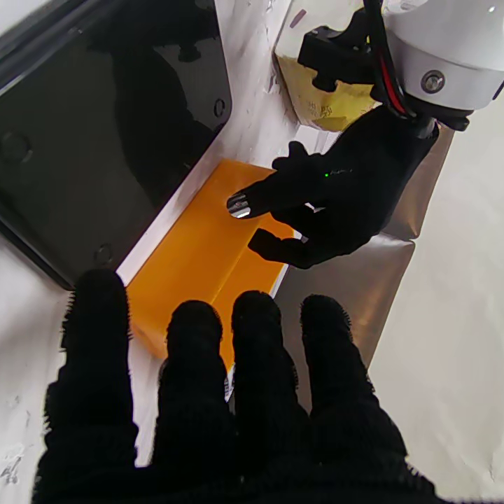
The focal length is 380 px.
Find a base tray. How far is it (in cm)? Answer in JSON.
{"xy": [86, 140], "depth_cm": 15.9}
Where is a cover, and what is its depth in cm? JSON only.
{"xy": [199, 259], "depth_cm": 26.2}
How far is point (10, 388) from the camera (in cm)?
19.0
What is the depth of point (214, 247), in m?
0.27
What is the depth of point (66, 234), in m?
0.17
